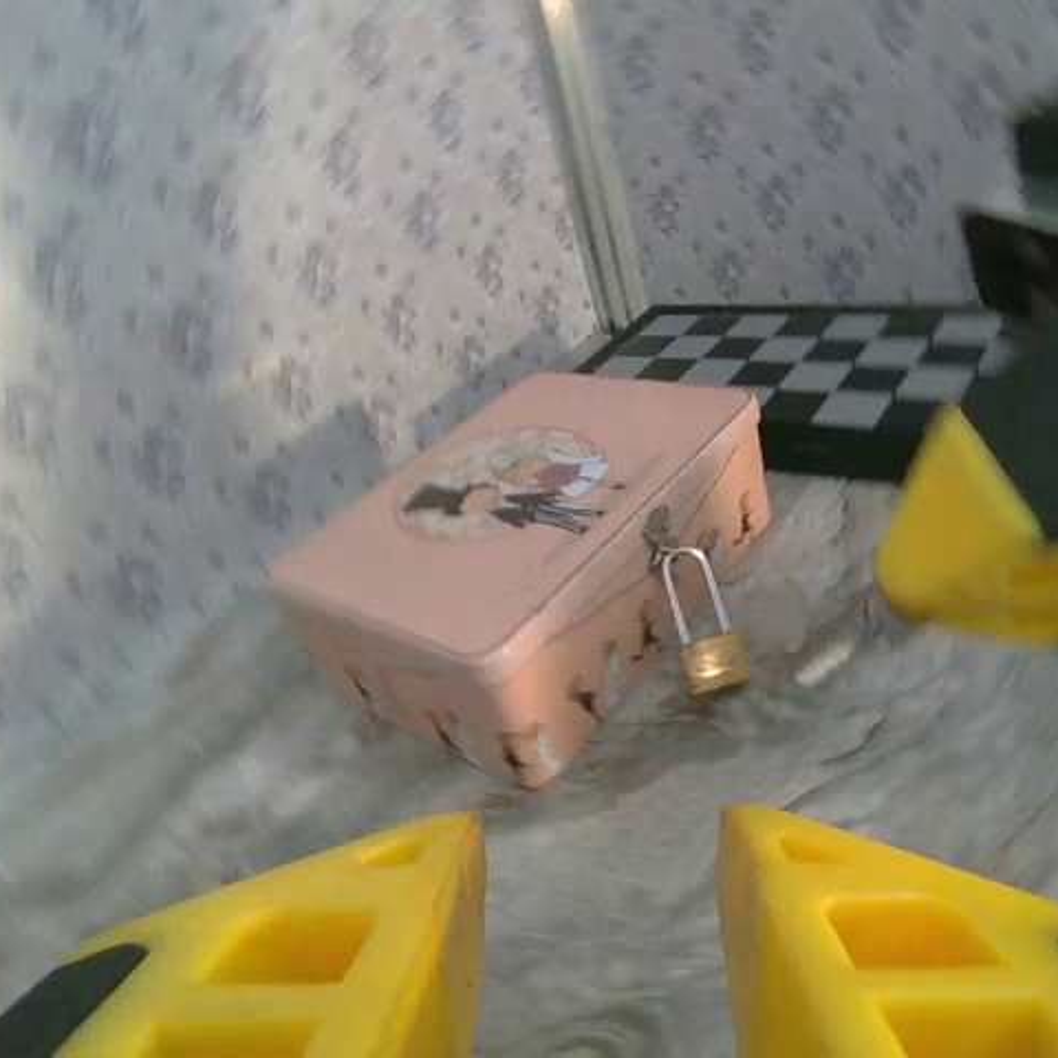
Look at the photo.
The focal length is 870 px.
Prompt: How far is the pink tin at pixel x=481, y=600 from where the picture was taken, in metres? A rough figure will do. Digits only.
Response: 0.39

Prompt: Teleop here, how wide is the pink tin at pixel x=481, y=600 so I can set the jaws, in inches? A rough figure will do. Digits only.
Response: 11

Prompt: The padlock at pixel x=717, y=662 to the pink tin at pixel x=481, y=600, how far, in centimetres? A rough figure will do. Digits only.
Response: 12

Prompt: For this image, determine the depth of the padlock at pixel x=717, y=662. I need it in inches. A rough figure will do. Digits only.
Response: 17

